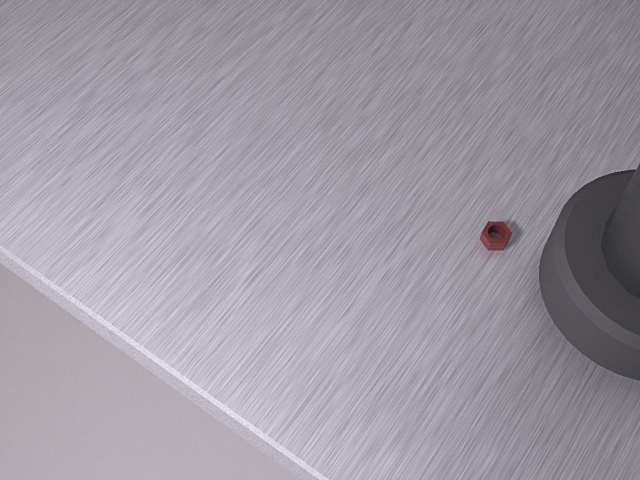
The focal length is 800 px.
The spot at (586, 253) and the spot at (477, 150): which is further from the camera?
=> Seen from the camera, of the spot at (586, 253) and the spot at (477, 150) the further one is the spot at (477, 150).
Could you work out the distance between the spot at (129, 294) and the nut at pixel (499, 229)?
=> The nut at pixel (499, 229) lies at a distance from the spot at (129, 294) of about 18.2 cm.
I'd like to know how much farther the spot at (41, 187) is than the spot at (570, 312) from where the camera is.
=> The spot at (41, 187) is farther from the camera than the spot at (570, 312) by 6.4 cm.
